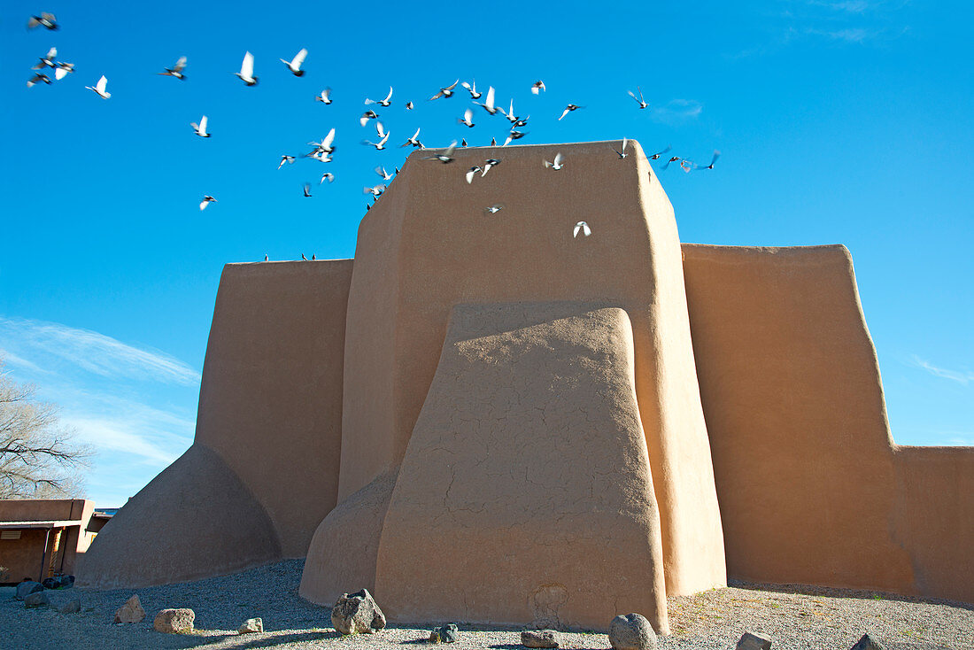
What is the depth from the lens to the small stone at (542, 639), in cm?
525.4
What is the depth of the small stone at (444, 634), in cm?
544.9
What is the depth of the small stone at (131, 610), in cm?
684.4
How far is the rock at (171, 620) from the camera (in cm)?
615.2
